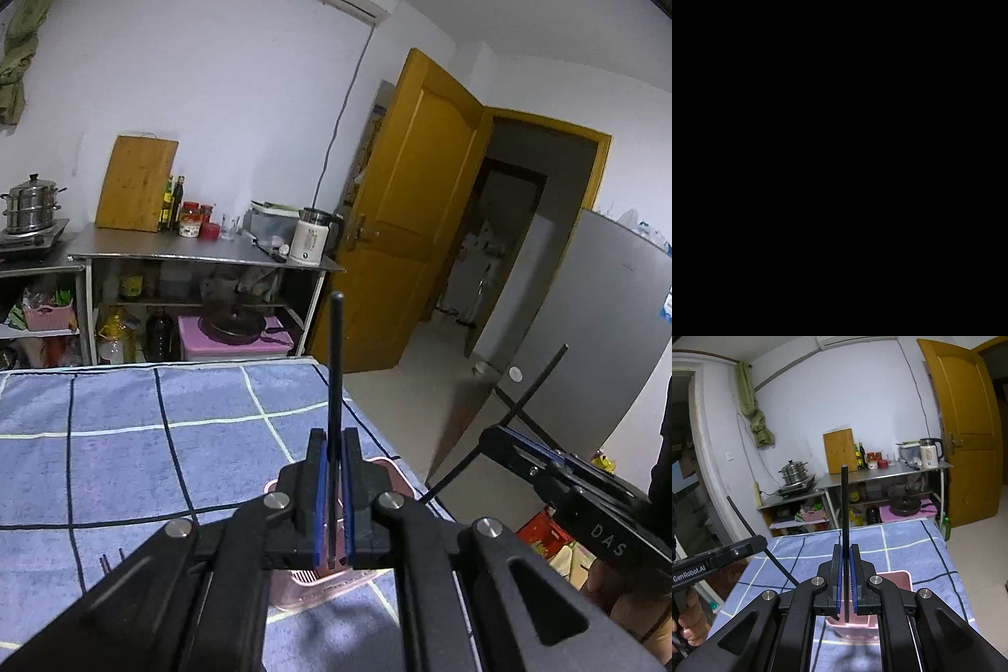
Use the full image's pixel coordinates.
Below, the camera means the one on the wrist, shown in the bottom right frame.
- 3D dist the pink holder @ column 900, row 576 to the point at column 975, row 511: 1.7 m
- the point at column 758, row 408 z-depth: 1.5 m
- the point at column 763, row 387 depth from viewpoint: 1.4 m
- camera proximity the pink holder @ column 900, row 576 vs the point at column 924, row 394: the pink holder @ column 900, row 576
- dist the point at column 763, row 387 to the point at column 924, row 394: 1.8 m
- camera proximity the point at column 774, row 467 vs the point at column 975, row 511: the point at column 975, row 511
